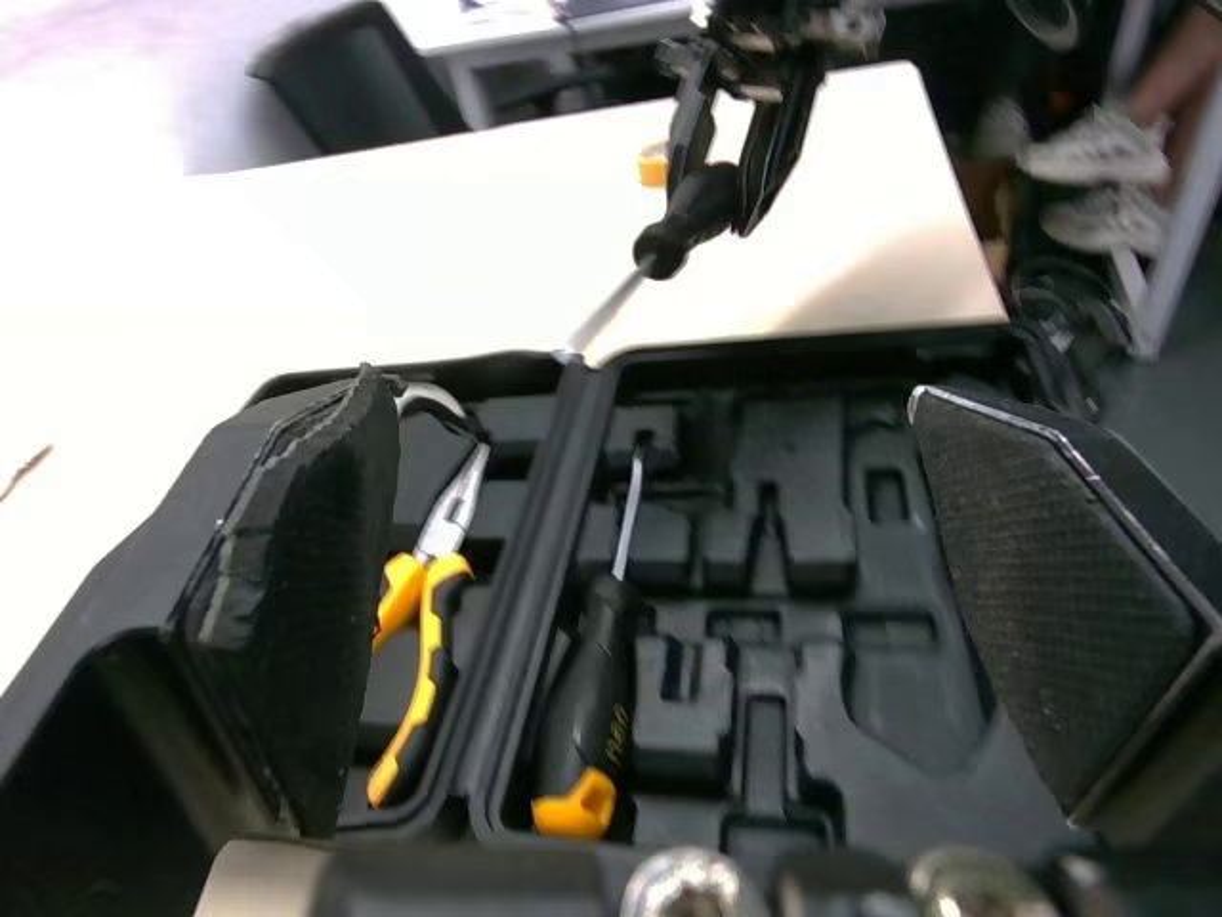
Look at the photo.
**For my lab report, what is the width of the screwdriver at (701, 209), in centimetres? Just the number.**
2.3

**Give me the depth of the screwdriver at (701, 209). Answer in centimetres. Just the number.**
30.3

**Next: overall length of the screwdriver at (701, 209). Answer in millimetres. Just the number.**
55

